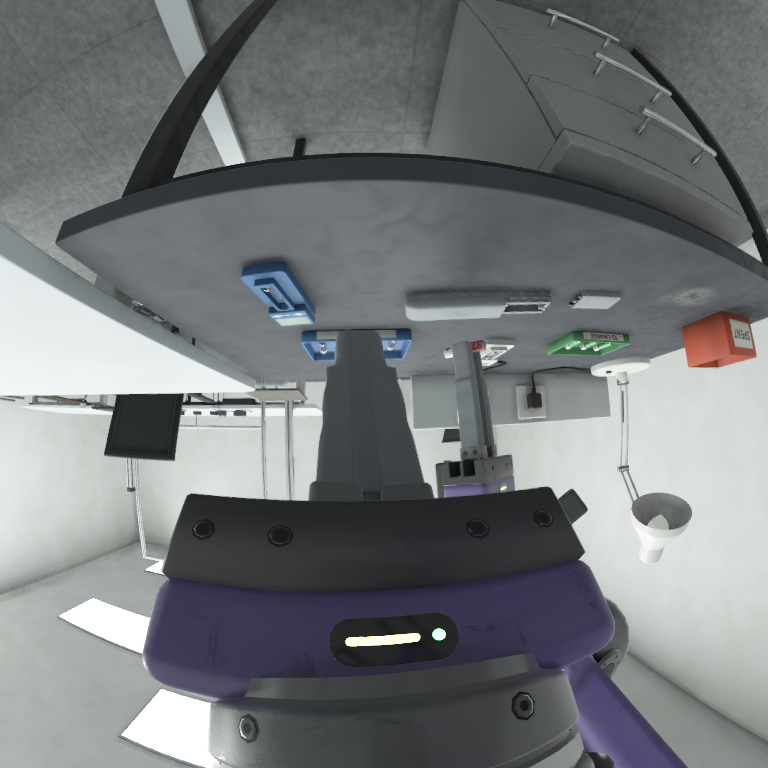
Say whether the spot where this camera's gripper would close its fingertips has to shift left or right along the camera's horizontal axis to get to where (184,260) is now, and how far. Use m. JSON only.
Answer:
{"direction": "left", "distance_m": 0.154}

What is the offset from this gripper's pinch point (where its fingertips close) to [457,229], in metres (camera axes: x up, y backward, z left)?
(0.092, -0.053, -0.066)

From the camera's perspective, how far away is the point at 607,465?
2186mm

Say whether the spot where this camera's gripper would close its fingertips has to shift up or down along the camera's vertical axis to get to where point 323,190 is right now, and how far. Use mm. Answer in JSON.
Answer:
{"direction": "up", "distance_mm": 97}

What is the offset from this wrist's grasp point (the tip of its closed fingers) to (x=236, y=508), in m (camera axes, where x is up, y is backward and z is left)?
(-0.044, 0.109, 0.016)

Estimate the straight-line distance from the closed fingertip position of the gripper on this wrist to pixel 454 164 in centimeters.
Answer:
13.1

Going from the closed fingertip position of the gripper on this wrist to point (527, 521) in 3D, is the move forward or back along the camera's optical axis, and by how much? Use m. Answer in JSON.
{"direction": "back", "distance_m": 0.107}

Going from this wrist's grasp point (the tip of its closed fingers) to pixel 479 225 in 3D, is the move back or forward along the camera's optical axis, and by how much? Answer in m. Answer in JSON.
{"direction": "forward", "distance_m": 0.046}

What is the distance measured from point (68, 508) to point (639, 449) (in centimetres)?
599.9

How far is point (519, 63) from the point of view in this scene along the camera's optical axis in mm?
263

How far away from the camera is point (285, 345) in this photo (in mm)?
504

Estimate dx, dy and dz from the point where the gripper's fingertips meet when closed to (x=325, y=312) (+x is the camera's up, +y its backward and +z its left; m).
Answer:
(0.064, -0.210, 0.055)

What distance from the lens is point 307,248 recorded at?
239mm

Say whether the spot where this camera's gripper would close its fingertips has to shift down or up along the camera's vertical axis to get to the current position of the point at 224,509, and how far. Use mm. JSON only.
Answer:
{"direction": "down", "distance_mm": 44}

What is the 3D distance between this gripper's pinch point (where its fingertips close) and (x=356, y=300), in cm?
19.4

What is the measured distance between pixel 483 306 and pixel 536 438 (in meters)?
3.58

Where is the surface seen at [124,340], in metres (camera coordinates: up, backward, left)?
(0.054, -0.322, 0.321)

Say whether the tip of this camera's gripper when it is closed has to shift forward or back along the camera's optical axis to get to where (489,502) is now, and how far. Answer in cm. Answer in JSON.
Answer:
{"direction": "back", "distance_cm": 10.3}

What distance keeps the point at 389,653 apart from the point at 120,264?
0.32 meters

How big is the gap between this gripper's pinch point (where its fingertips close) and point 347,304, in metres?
0.20
